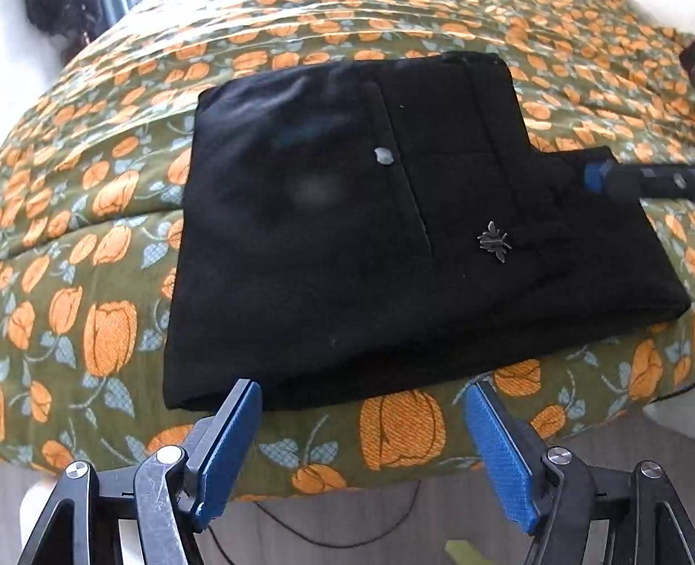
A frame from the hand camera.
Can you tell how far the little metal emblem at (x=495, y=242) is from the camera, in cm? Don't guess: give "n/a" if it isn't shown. approx. 17.7 cm
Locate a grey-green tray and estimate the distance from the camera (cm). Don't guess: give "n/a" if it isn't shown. n/a
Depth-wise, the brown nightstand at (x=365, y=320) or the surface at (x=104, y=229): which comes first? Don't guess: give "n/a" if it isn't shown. n/a
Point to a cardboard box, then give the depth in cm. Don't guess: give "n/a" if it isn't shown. n/a
